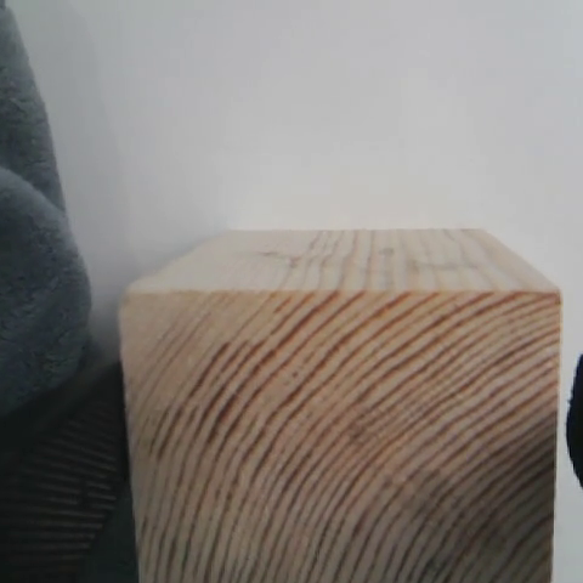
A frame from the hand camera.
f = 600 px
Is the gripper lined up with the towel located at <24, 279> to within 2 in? no
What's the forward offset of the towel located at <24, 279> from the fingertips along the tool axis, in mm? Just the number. 42
